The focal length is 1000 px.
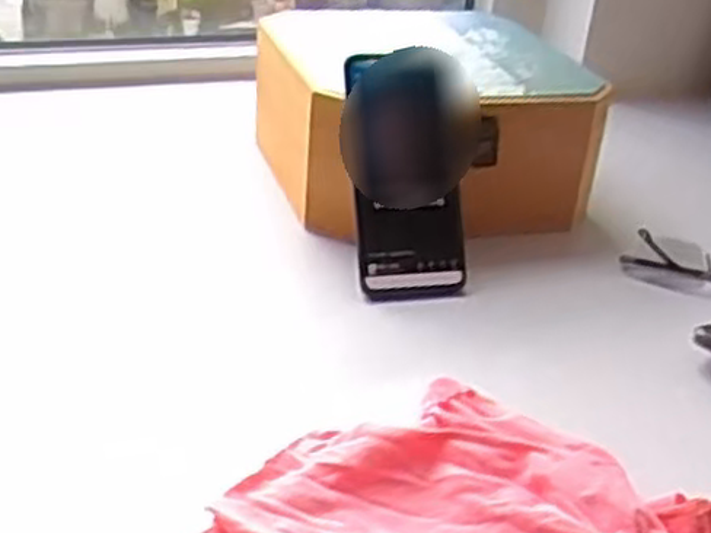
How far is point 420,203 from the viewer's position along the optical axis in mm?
681

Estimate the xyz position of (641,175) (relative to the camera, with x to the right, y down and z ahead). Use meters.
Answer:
(0.373, -0.119, 1.299)

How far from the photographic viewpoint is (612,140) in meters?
1.311

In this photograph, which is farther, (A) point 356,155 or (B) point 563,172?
(B) point 563,172

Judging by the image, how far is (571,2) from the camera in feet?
3.612

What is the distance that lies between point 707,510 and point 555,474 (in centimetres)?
7.4

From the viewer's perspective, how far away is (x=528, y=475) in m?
0.486

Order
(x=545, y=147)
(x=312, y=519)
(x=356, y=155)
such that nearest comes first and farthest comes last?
(x=312, y=519), (x=356, y=155), (x=545, y=147)

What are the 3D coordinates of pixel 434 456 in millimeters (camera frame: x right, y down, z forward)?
(40, 96, 503)

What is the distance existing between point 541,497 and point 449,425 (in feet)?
0.202

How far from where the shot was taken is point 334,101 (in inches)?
27.93

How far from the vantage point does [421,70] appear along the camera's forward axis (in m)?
0.686

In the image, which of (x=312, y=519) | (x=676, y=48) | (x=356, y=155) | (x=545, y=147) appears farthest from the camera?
(x=676, y=48)

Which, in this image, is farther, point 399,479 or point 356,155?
point 356,155

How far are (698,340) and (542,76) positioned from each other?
255 millimetres

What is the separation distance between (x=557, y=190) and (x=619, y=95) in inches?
21.91

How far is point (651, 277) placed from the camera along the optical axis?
728 mm

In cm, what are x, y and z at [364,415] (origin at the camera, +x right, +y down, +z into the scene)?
(0.8, 12.5, 83.1)

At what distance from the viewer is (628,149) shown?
4.277ft

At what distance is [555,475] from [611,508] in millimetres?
31

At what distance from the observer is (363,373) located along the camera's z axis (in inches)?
32.70

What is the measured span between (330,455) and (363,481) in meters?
0.024

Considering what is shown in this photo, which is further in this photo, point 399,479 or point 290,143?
point 290,143
